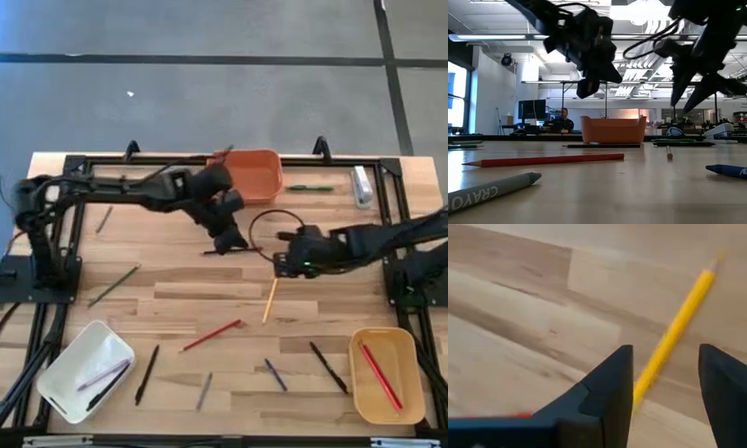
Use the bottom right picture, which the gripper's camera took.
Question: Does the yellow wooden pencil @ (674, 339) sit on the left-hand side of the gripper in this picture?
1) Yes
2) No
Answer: 2) No

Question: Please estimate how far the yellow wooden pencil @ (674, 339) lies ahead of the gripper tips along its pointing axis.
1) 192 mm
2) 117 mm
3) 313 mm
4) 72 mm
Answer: 4) 72 mm

